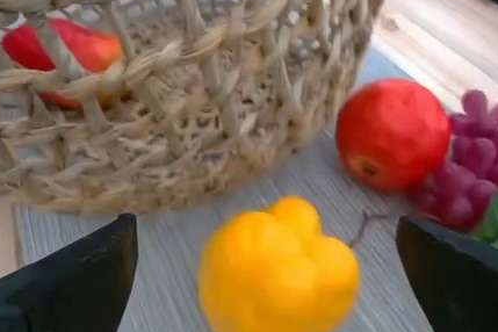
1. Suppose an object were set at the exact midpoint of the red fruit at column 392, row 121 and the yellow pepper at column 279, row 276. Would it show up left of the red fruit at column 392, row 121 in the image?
yes
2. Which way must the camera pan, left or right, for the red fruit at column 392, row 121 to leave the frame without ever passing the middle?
left
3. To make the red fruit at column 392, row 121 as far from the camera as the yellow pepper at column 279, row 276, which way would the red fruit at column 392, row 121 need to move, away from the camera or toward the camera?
toward the camera
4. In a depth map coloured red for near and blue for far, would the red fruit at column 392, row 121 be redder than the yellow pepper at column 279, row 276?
no
